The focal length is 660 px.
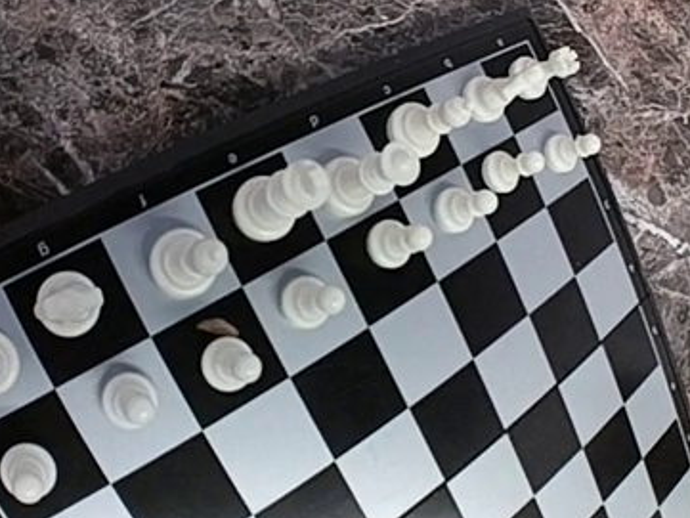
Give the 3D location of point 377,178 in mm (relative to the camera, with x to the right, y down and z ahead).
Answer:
(10, -24, 198)

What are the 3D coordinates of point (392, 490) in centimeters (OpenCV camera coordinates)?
(1.6, 7.8, 21.2)

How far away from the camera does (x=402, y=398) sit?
21.7 cm

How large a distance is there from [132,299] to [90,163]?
47 millimetres

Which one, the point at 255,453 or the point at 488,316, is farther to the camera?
the point at 488,316

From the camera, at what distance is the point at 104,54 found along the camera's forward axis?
19.8cm

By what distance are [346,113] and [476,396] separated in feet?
0.361

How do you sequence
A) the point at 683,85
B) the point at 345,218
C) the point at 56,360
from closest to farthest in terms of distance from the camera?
the point at 56,360 → the point at 345,218 → the point at 683,85

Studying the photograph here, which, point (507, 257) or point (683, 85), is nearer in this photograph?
point (507, 257)

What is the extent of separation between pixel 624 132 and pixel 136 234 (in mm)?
246

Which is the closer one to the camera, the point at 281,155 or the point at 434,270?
the point at 281,155

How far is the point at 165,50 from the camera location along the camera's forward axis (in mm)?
207

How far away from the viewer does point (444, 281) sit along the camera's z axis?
229mm

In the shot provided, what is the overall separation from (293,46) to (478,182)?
8.5 centimetres

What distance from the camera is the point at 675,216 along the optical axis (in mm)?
324

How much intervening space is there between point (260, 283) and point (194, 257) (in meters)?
0.026

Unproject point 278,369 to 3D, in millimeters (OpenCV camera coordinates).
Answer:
(-20, 34, 198)

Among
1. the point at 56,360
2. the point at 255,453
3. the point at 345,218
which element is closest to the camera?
the point at 56,360

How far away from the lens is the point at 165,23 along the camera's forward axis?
0.208 metres

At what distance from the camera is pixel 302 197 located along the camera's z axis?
174 millimetres

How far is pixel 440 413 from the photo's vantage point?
0.734 feet

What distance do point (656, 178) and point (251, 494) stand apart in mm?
258

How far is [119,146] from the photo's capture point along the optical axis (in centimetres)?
19.8
